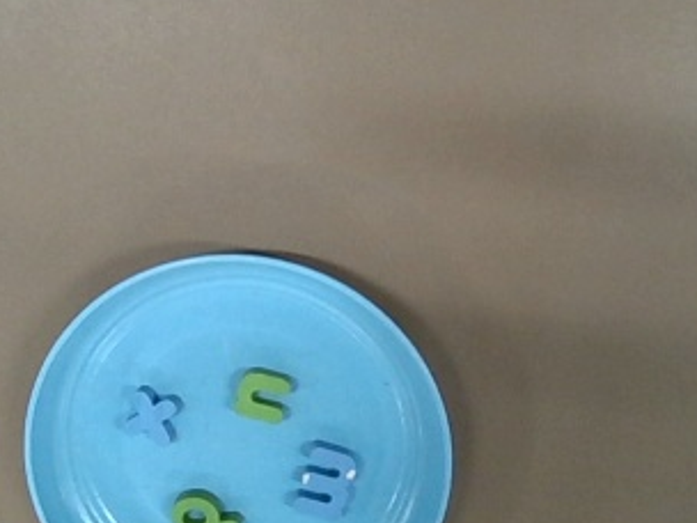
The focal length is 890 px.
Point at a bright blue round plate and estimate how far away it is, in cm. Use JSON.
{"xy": [239, 436], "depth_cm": 43.4}
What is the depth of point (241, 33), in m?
0.40
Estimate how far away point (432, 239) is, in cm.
41.7
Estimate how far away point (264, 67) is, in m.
0.40
